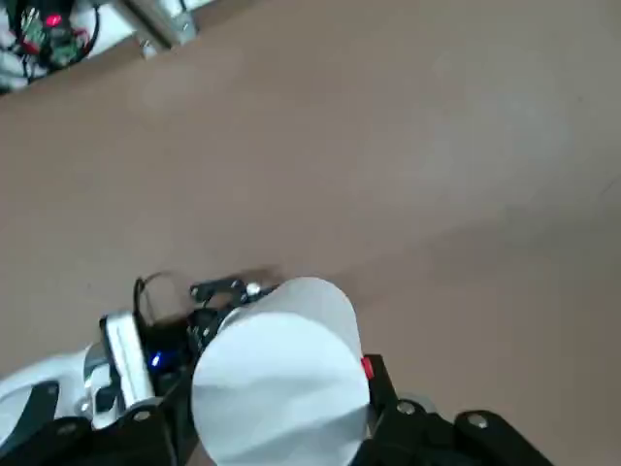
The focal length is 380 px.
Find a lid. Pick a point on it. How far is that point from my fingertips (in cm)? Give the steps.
Where the fingertips would meet: pixel (291, 366), depth ≈ 15.6 cm
Lid: pixel (280, 374), depth ≈ 11.7 cm
Ahead = object depth - fingertip depth = 11.7 - 15.6 = -3.9 cm
Right of the fingertips ≈ -0.1 cm
Down from the fingertips ≈ -1.1 cm
Distance = √(ahead² + right² + down²) = √((-3.9)² + (-0.1)² + (-1.1)²) = 4.1 cm
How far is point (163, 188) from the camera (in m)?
0.510
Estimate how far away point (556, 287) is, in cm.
46.9
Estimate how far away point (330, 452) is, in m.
0.118
